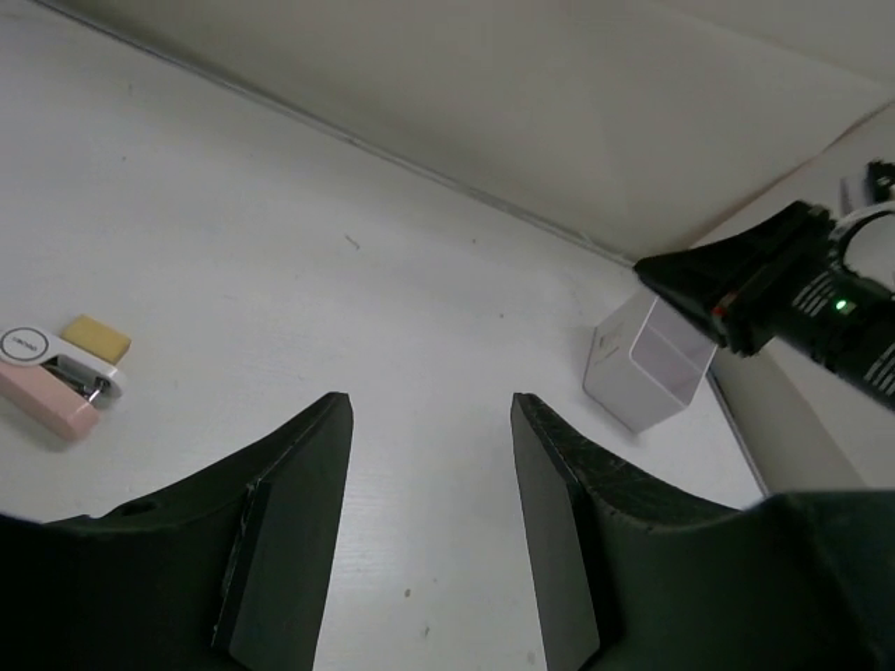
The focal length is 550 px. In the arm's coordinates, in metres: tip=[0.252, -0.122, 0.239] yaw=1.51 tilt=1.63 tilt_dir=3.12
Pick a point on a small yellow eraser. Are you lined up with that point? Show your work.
Small yellow eraser: at (88, 334)
Going straight down, the gripper lands at: (199, 622)
Error right in the picture ≈ -0.114 m
Error up in the picture ≈ 0.139 m
Picture right, in the arm's axes = (cos(yaw), sin(yaw)) = (cos(1.51), sin(1.51)) = (0.061, 0.998)
Picture up, in the arm's axes = (-sin(yaw), cos(yaw)) = (-0.998, 0.061)
Move = error right * picture right + error up * picture up = -0.114 * (0.061, 0.998) + 0.139 * (-0.998, 0.061) = (-0.146, -0.105) m
Target = tip + move = (0.252, -0.122) + (-0.146, -0.105) = (0.106, -0.227) m
Distance to move = sqrt((-0.146)^2 + (-0.105)^2) = 0.180 m
Lined up (within 0.02 m)? 0.180 >= 0.02, so no
